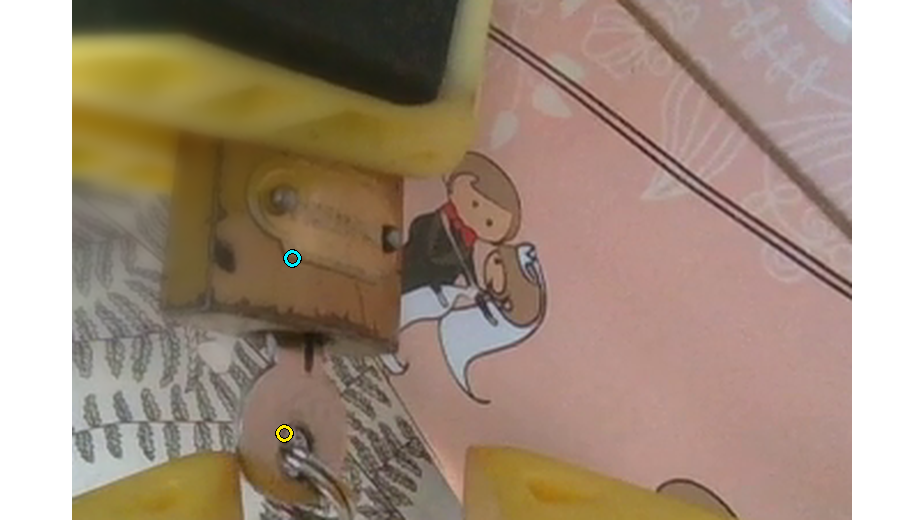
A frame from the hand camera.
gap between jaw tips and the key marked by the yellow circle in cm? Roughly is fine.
1 cm
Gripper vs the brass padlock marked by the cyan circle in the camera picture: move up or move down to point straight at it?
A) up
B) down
A) up
